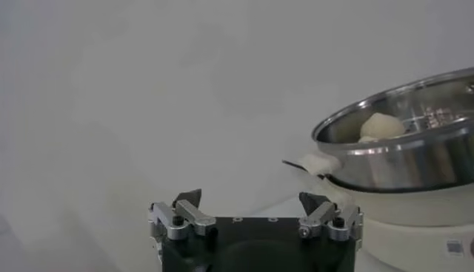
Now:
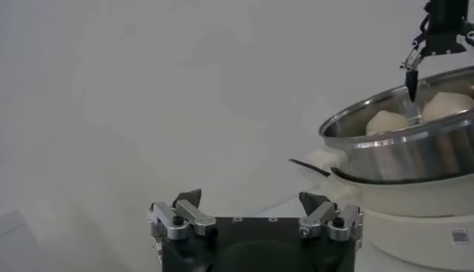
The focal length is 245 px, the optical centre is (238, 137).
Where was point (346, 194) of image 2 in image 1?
[339, 200]
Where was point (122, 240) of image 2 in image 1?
[112, 245]
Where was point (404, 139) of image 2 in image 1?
[399, 147]
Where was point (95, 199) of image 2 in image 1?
[83, 203]
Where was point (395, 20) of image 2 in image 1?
[390, 18]
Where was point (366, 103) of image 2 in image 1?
[361, 104]
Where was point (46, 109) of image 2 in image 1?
[28, 110]
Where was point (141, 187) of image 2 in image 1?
[130, 190]
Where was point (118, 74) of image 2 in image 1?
[105, 74]
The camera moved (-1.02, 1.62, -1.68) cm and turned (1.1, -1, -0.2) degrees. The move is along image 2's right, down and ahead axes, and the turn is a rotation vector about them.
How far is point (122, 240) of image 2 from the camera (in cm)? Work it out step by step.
In image 1: (112, 245)
Lens distortion: small
Corrected for the turn = (112, 245) rotated by (-1.1, 1, 0.2) degrees = (116, 249)
Shift in y = 249 - 240 = 9 px, too small to triangulate
Depth by eye ~ 65.1 cm
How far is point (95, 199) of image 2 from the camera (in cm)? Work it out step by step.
In image 1: (83, 203)
Lens distortion: small
Corrected for the turn = (83, 203) rotated by (-1.1, 1, 0.2) degrees = (88, 207)
Shift in y = 207 - 199 = 8 px, too small to triangulate
Depth by eye ~ 62.4 cm
